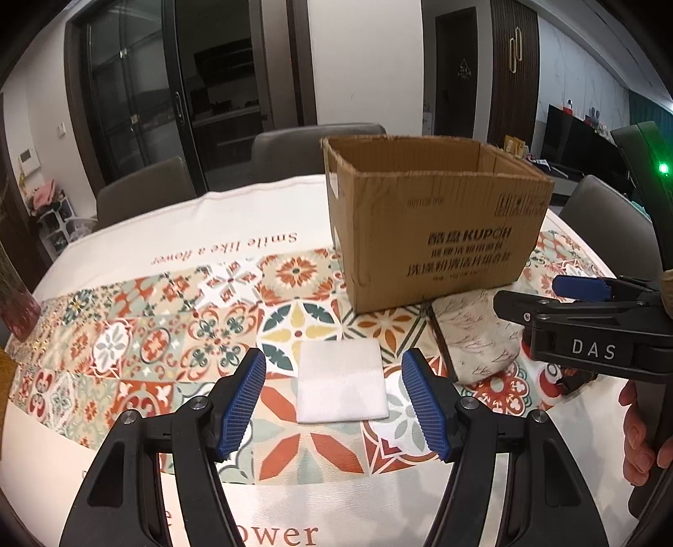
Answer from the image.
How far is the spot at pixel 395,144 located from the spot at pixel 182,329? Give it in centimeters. 34.7
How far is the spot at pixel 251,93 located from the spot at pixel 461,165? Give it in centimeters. 350.8
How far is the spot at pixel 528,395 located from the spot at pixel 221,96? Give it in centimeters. 395.9
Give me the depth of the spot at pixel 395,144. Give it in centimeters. 28.3
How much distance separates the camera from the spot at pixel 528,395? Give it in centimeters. 18.4
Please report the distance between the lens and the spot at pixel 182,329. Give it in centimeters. 27.2
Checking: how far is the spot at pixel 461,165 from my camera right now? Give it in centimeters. 30.9
